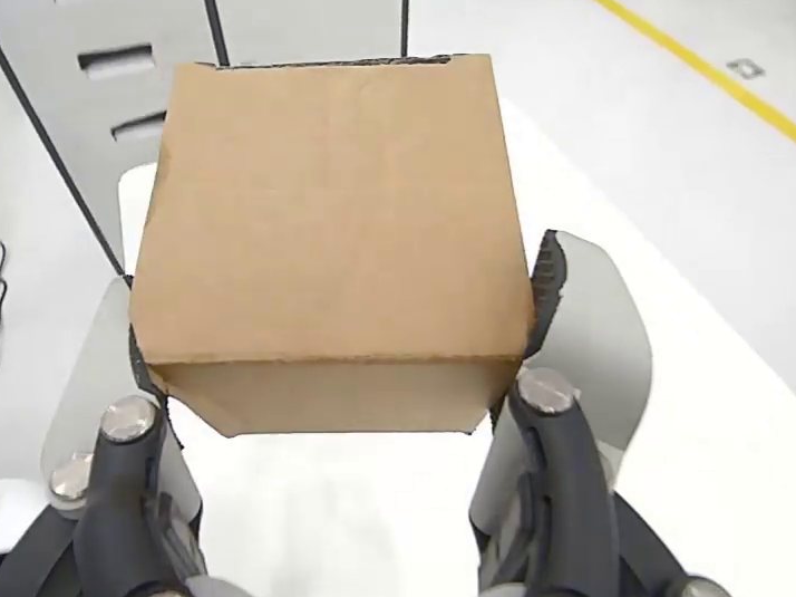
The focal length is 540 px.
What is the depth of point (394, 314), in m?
0.103
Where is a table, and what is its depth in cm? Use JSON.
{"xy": [350, 487], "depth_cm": 46.2}
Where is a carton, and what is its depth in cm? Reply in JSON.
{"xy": [333, 209], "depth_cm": 11.3}
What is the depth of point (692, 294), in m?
0.583
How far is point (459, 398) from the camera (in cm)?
11.5
